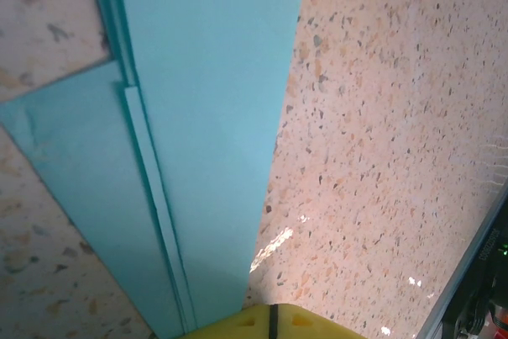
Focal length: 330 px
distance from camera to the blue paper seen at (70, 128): 49 mm
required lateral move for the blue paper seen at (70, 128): Left
